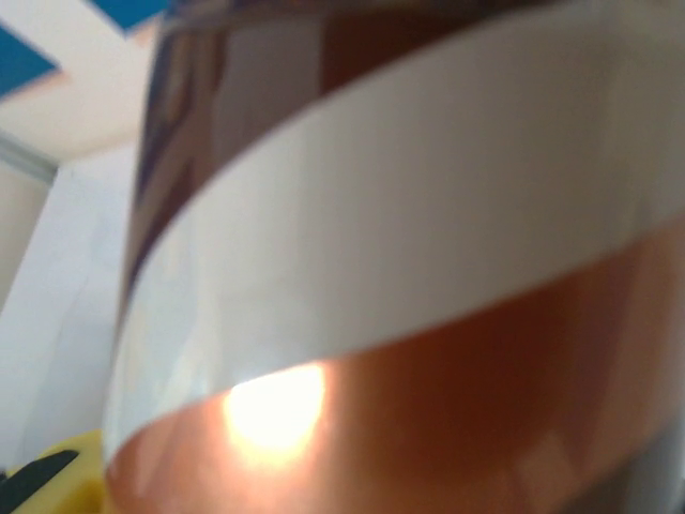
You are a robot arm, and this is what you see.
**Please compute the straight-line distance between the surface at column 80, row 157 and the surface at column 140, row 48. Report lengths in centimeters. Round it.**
32 cm

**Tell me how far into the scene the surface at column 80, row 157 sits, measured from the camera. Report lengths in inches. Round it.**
28 in

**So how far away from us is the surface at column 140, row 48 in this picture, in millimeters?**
480 mm

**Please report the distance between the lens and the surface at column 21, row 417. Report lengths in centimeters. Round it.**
51 cm

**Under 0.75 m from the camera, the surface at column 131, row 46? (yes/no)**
yes

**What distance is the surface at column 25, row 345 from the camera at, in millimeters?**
567 mm

